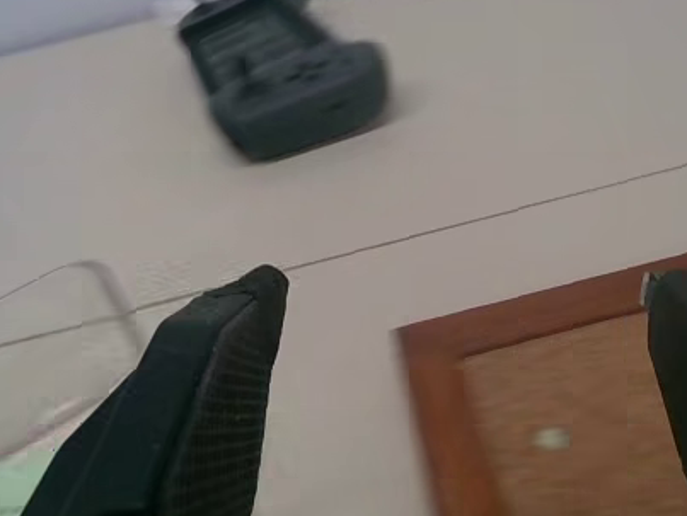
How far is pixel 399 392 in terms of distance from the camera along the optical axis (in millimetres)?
214

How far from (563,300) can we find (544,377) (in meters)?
0.032

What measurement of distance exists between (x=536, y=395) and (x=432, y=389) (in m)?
0.031

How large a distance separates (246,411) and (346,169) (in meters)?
0.264

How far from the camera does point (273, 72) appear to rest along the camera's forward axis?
368mm

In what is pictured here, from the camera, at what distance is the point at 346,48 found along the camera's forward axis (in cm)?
36.3

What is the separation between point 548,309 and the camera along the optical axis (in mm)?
212

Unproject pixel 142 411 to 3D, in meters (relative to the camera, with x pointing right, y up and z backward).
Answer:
(-0.019, -0.015, -0.067)

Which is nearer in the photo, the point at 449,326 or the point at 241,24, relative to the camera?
the point at 449,326

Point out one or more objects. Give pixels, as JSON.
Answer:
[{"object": "clear box", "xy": [17, 309]}]

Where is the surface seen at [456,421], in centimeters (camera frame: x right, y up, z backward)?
(3.2, -4.6, -19.0)

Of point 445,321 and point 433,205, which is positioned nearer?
point 445,321

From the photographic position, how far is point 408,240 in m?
0.280

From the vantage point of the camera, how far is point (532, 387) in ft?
0.628

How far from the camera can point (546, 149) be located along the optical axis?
1.008 ft

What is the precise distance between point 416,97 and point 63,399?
0.237 m

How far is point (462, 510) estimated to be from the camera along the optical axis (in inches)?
6.70

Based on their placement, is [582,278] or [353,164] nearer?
[582,278]
